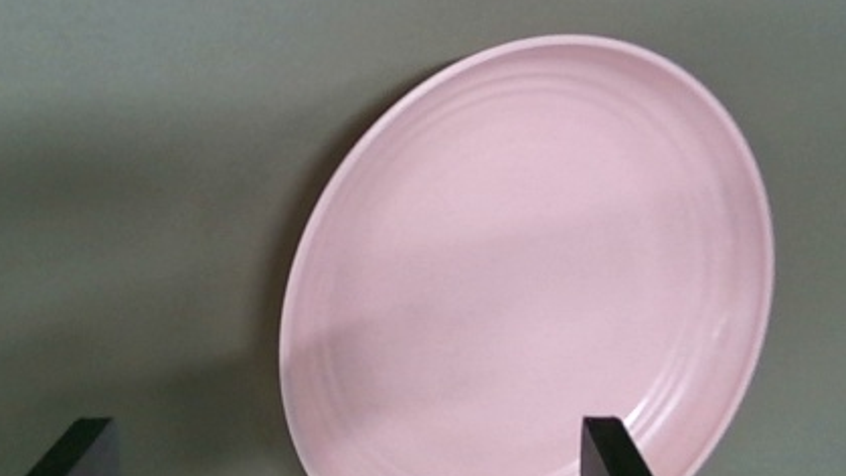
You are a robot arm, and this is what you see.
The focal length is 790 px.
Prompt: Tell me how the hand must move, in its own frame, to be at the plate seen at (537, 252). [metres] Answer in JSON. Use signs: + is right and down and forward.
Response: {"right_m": 0.061, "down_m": -0.008, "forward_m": 0.132}

